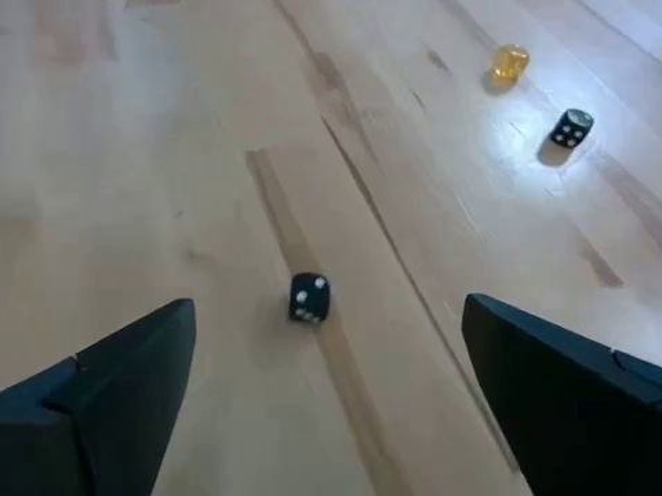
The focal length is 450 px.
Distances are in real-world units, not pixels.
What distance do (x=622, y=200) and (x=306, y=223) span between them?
0.500 ft

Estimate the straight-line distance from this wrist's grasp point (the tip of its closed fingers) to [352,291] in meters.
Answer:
0.06

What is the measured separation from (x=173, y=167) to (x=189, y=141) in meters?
0.02

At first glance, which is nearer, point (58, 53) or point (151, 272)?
point (151, 272)

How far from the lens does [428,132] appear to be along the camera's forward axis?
227mm

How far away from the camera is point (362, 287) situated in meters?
0.17

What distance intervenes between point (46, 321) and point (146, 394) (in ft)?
0.31

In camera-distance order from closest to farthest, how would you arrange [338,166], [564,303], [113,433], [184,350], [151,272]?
[113,433], [184,350], [151,272], [564,303], [338,166]

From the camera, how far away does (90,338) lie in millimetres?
145

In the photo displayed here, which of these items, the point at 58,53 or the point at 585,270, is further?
the point at 58,53

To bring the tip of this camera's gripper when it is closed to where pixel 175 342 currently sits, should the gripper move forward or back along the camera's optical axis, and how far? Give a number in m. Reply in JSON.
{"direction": "back", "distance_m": 0.020}

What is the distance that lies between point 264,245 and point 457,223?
0.08 metres

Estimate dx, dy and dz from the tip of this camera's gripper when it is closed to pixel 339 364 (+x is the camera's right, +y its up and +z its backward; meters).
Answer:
(0.001, -0.022, -0.045)

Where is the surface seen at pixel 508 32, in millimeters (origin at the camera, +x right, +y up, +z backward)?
(112, 137, -291)

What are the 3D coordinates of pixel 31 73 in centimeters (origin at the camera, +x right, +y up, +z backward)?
(-14.8, 8.6, -20.9)

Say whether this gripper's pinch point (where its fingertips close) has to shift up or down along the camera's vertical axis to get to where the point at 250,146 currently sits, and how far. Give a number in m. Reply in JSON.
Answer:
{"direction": "up", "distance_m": 0.064}

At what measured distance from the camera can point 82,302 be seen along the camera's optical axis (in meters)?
0.15

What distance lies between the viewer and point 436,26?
0.28 m

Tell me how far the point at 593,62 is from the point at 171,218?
0.27m

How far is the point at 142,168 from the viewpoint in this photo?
0.19 m

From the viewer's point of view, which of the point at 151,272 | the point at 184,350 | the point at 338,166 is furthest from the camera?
the point at 338,166

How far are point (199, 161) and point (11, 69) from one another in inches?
4.45

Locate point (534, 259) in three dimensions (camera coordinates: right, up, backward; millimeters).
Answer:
(84, -5, -194)

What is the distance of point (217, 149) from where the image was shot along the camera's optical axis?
0.20 metres

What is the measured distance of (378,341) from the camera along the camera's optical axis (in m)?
0.16

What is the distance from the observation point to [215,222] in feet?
0.59

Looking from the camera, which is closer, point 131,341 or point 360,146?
point 131,341
